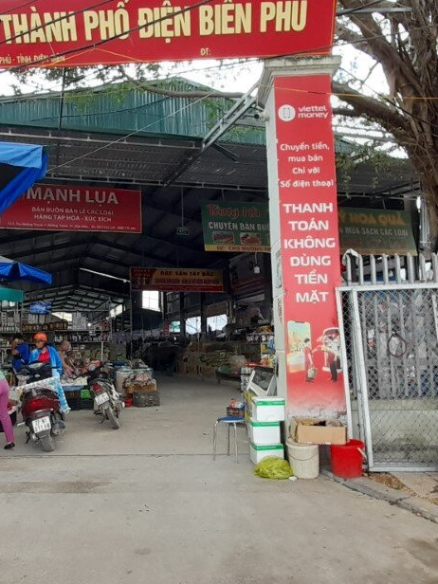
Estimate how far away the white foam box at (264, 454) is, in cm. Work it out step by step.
Endpoints: (249, 454), (284, 454)
Physical size ≈ 36.1 cm
Size in the image = 284 - 249 = 35 px
Focal length ≈ 540 px
Depth = focal length · physical size / size in the image = 540 · 36.1 / 35 = 557.0 cm
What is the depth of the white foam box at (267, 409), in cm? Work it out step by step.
Endpoints: (250, 409), (284, 409)
Physical size ≈ 36.5 cm
Size in the image = 284 - 250 = 34 px
Depth = focal length · physical size / size in the image = 540 · 36.5 / 34 = 579.7 cm
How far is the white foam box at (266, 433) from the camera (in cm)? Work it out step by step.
Endpoints: (248, 433), (281, 433)
Physical size ≈ 34.5 cm
Size in the image = 281 - 248 = 33 px
Depth = focal length · physical size / size in the image = 540 · 34.5 / 33 = 564.5 cm
